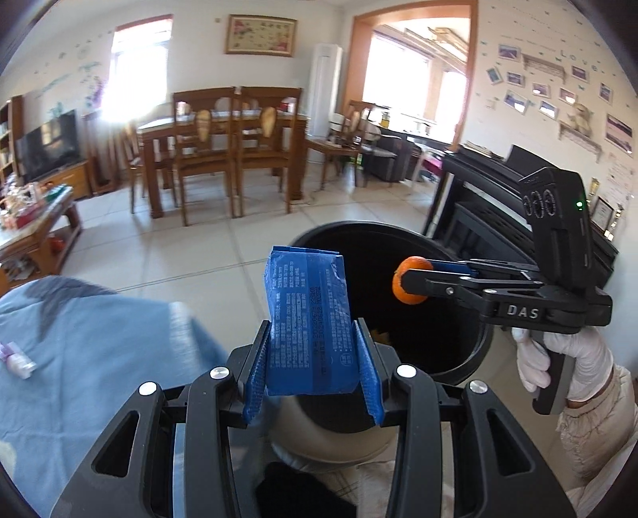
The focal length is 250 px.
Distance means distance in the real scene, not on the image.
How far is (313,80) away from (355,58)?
30.02 inches

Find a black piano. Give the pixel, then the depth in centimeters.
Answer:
(491, 207), 134.7 centimeters

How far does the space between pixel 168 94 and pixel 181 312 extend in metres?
3.525

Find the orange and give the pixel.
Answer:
[396,286]

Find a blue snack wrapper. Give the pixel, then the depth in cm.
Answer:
[309, 315], 12.1 cm

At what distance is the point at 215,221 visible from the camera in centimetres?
175.6

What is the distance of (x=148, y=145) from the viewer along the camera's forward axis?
1395mm

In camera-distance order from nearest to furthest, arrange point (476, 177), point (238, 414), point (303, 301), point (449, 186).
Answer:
point (238, 414) → point (303, 301) → point (476, 177) → point (449, 186)

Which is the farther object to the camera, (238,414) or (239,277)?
(239,277)

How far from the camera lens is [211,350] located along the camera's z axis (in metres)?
0.198

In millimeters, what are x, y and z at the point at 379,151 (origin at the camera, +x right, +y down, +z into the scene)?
(764, -1338, 2557)

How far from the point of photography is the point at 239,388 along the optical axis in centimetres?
7.5

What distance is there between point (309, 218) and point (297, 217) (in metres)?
0.094

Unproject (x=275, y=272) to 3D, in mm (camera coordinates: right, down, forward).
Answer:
(-21, 3, 137)

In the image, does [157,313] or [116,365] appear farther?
[157,313]

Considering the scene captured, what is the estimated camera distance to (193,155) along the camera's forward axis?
60.09 inches

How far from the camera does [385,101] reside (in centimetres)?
328.3

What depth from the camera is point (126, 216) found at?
5.665ft

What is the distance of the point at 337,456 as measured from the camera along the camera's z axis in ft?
1.006

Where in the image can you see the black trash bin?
[471, 355]

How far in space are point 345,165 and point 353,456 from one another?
10.361ft
